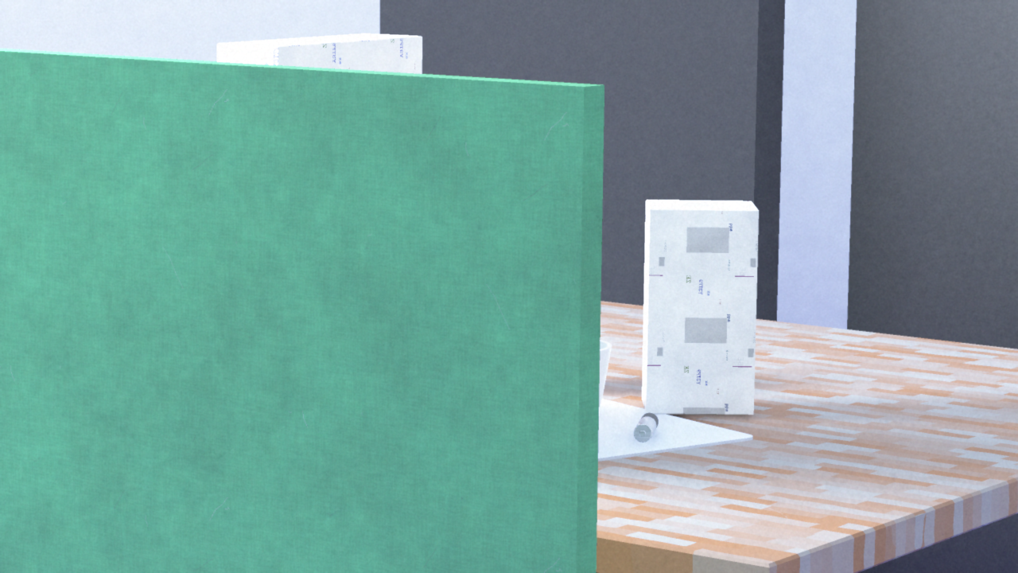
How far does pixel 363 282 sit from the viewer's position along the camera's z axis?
1.661 metres

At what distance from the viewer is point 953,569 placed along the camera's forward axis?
12.875 feet

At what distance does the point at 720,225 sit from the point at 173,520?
649mm

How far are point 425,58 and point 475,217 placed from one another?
258.8 centimetres

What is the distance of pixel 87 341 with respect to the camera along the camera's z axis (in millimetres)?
1804

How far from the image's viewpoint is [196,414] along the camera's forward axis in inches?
69.04

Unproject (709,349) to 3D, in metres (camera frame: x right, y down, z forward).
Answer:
(0.162, 0.051, 2.276)

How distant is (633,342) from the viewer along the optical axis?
104.88 inches

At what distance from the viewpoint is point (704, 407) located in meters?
2.282

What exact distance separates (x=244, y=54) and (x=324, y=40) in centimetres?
9.4

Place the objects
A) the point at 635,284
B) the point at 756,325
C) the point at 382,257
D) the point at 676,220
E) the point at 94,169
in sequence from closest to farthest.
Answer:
the point at 382,257 → the point at 94,169 → the point at 676,220 → the point at 756,325 → the point at 635,284

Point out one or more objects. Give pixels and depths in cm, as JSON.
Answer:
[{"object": "box", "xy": [700, 307], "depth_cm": 227.1}]

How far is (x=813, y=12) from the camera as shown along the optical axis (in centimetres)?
619.0

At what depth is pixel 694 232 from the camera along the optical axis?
7.424ft

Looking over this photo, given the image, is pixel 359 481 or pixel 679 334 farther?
pixel 679 334

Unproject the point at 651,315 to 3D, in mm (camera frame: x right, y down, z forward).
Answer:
(115, 23, 2272)

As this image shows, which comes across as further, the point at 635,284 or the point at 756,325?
the point at 635,284

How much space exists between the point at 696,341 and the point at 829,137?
402.5 centimetres
